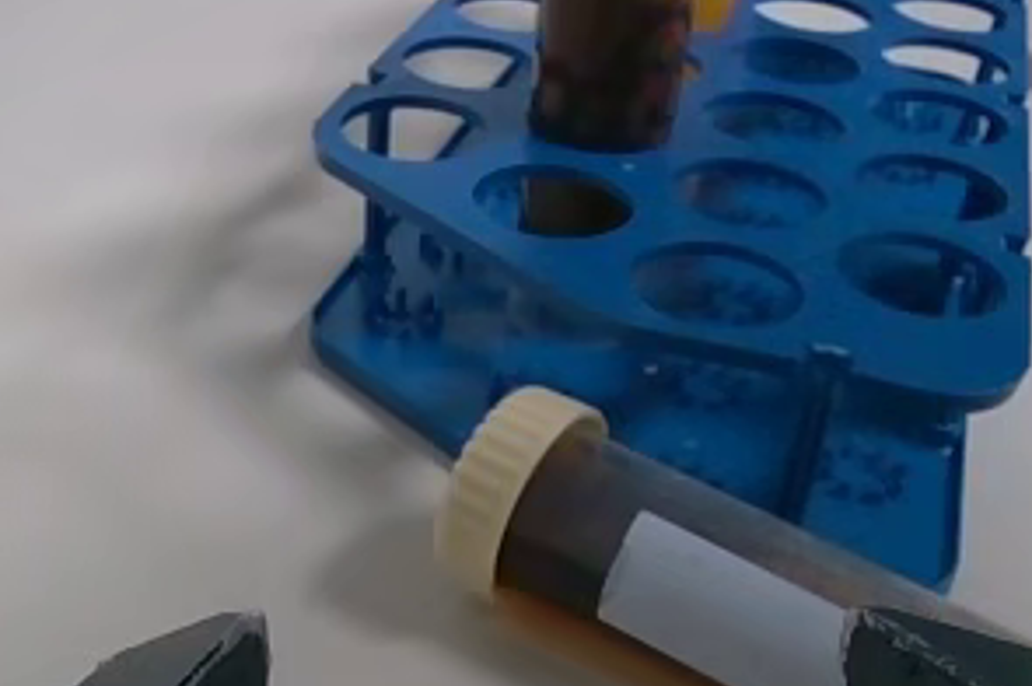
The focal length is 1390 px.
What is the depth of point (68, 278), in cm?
29.6
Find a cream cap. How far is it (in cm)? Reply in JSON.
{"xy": [529, 421], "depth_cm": 21.0}
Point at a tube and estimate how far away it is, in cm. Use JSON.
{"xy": [568, 519], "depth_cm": 20.3}
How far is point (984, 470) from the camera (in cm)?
26.5
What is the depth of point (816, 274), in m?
0.226
